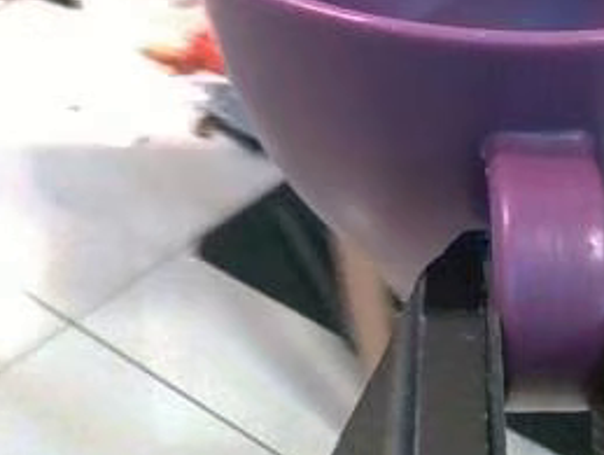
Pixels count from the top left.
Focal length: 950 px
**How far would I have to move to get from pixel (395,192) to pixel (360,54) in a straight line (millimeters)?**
22 mm

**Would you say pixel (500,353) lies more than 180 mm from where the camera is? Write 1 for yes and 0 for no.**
0

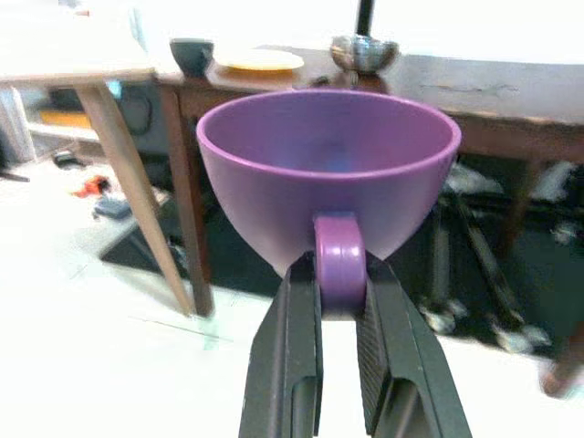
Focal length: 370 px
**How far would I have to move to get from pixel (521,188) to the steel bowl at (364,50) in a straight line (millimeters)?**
858 mm

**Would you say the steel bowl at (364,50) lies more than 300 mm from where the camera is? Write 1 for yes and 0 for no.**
1

